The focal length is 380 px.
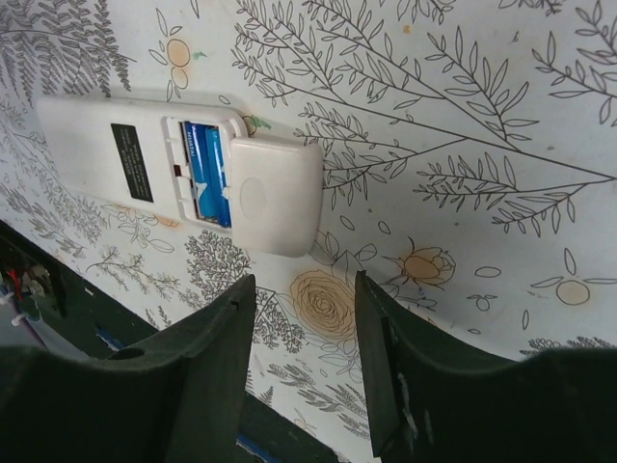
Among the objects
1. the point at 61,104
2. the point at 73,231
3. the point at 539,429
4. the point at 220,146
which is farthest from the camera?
the point at 73,231

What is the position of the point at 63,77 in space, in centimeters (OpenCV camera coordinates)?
(-13.4, -8.6, 20.4)

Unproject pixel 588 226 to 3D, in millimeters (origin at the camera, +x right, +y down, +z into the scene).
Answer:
(82, -3, 110)

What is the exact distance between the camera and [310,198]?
15.0 centimetres

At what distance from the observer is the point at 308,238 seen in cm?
16.1

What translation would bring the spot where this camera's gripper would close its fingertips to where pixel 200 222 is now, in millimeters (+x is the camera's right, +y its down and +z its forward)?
(-49, -25, 26)

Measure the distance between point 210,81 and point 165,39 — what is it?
27 millimetres

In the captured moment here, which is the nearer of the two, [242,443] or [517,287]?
[517,287]

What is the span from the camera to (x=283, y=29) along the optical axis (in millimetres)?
130

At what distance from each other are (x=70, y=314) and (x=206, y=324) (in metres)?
0.342

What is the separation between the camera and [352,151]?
138mm

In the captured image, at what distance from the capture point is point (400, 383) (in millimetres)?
76

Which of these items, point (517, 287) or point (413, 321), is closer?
point (413, 321)

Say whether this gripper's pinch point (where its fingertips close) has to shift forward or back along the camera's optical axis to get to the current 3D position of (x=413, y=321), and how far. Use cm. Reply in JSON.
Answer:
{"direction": "back", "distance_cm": 5.2}

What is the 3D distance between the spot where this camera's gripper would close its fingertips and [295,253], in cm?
1.9

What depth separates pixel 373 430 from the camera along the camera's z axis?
4.23 inches

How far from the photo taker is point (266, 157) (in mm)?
142

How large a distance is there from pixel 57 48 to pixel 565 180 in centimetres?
23.7

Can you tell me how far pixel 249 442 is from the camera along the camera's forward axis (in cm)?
29.0

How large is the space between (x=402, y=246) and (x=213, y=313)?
0.251 feet

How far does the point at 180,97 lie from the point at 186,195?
0.043 metres

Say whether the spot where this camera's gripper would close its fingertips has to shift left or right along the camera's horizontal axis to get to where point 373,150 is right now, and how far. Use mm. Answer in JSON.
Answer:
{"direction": "right", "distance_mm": 24}

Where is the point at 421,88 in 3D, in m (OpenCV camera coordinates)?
(0.035, -0.046, 0.117)

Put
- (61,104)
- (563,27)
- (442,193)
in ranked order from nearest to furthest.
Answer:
(563,27) < (442,193) < (61,104)

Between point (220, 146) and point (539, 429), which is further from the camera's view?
point (220, 146)

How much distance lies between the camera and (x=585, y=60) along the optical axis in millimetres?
94
